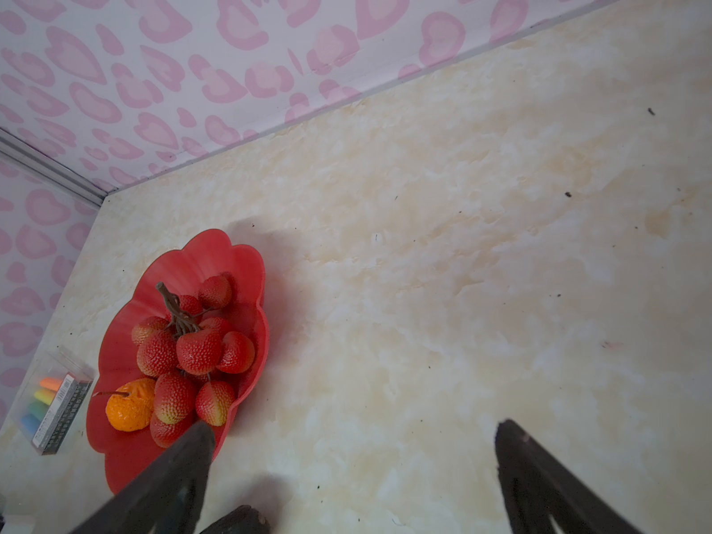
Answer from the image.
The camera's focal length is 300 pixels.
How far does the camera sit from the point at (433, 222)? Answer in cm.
29.9 centimetres
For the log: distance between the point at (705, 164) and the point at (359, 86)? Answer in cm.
37.7 centimetres
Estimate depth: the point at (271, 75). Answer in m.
0.437 metres
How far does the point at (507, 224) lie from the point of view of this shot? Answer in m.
0.268 metres
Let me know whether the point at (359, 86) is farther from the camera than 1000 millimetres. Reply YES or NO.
NO
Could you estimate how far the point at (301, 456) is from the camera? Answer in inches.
10.4 inches
